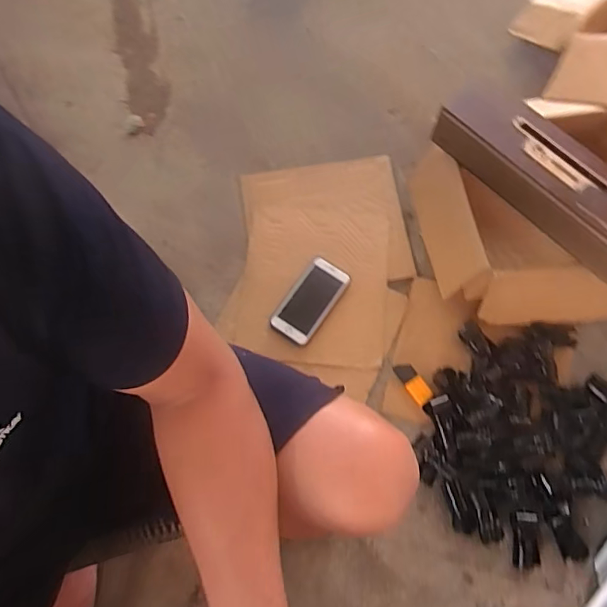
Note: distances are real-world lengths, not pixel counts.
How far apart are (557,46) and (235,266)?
0.77 m

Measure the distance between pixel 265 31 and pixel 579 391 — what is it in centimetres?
102.4

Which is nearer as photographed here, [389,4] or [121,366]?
[121,366]

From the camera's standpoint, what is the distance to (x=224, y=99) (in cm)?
109.4

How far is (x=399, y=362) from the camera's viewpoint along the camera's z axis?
851 millimetres

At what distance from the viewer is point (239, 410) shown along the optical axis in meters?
0.40

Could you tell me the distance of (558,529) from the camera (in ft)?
2.46

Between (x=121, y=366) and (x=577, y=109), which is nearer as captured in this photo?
(x=121, y=366)

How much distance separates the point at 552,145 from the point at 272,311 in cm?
52.7

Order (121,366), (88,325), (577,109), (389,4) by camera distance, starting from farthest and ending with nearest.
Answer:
(389,4), (577,109), (121,366), (88,325)

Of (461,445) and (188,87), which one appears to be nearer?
(461,445)

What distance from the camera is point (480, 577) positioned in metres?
0.76

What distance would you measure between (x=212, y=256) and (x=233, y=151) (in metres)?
0.25

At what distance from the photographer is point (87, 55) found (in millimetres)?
1198

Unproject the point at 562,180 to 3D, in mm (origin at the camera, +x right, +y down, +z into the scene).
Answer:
(385, -183, 731)

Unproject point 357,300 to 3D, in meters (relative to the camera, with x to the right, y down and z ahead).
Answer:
(0.100, -0.006, 0.910)

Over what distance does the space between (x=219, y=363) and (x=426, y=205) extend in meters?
0.69

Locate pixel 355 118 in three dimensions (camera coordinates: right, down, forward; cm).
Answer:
(11.1, -39.4, 105.3)

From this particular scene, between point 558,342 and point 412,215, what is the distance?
349mm

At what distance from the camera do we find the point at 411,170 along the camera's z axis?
997mm

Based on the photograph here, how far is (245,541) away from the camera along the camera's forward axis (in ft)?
1.26

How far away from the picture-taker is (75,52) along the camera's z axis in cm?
121.4

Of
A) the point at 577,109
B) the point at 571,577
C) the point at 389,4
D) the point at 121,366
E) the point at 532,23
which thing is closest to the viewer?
the point at 121,366
